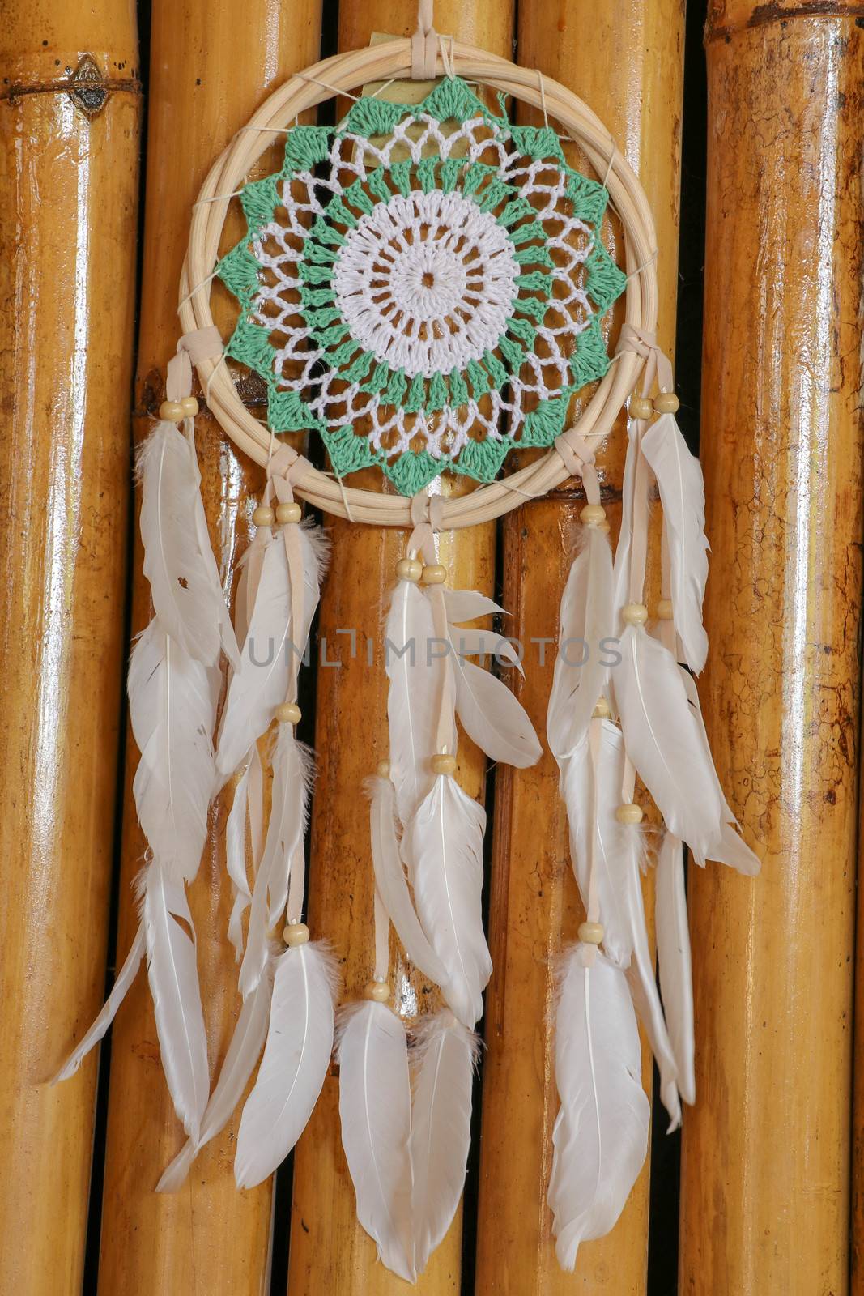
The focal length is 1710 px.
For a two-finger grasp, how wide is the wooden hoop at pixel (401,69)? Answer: Around 20.1 cm
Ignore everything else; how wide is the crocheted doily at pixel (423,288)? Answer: Around 16.4 cm
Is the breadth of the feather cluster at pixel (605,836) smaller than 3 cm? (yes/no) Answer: No
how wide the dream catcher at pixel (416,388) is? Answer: Around 22.7 cm
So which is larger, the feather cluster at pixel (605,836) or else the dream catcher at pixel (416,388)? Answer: The dream catcher
